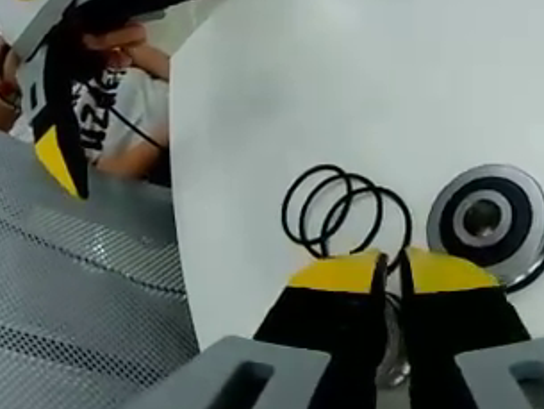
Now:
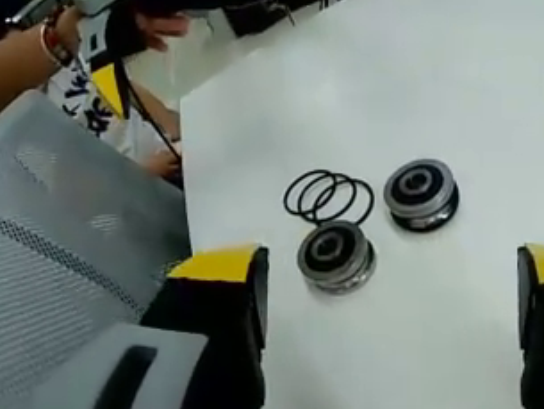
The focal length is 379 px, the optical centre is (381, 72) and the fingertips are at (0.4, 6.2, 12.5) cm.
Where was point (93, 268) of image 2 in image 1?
[83, 351]
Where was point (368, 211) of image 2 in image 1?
[403, 249]
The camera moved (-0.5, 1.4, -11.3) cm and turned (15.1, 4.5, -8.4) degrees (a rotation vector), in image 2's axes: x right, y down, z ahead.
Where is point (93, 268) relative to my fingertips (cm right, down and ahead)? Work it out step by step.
In image 1: (83, 351)
Lens distortion: too large to triangulate
Depth by eye ≈ 17.3 cm
Right of the camera ≈ -19.4 cm
Down from the camera ≈ 13.2 cm
Offset = (right, down, depth) - fingertips = (-19.4, 13.2, 17.3) - (0.4, 6.2, 12.5) = (-19.8, 7.0, 4.8) cm
Is that point where the fingertips would close? no
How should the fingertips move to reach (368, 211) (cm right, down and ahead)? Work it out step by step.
In image 1: (403, 249)
Lens distortion: large, but it has little effect on this depth
Without the rotation = (403, 249) rotated by (-15.1, -4.5, 8.4) degrees = (335, 391)
Shift in y = 391 - 211 = 180 px
Pixels from centre = 391 - 72 = 319 px
Depth = (focal length × move down - pixels from centre × move ahead) / shift = (379 × 1.4 - 319 × (-11.3)) / 180 = (530.6 - (-3604.7)) / 180 = 4135.3 / 180 = 23.0 cm
Right of the camera ≈ -0.8 cm
Down from the camera ≈ 8.8 cm
Offset = (right, down, depth) - fingertips = (-0.8, 8.8, 23.0) - (0.4, 6.2, 12.5) = (-1.2, 2.6, 10.5) cm
Is that point where the fingertips would close? no
